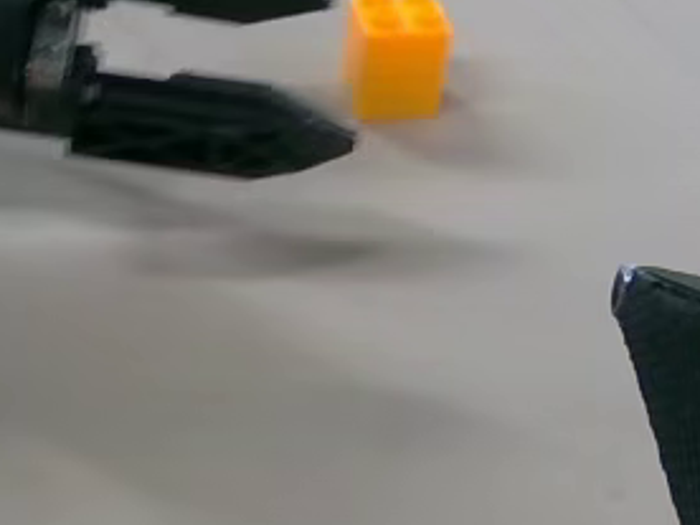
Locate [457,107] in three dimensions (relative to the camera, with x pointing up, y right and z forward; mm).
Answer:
(56, 38, 372)

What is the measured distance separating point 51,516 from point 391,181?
0.159 metres

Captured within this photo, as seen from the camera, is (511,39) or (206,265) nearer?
(206,265)

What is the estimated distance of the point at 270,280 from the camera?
0.294 m

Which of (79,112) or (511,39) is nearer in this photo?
(79,112)

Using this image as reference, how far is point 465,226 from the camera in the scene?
322 millimetres

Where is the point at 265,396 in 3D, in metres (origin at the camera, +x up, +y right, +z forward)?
(-0.035, -0.023, 0.264)

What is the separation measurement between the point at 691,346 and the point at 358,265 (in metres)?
0.210

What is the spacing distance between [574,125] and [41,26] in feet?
0.660

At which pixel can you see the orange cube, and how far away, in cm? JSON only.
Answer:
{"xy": [401, 49], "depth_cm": 34.8}

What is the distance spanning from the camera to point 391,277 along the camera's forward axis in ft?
0.987

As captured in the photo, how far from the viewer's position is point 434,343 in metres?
0.284

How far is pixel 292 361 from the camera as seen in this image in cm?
27.3

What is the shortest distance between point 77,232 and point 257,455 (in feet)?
0.317

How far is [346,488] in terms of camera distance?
247 millimetres

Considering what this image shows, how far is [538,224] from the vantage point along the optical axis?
1.071 feet

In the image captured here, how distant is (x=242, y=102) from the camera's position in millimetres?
275

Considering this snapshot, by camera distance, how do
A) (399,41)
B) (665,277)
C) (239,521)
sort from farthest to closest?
(399,41), (239,521), (665,277)
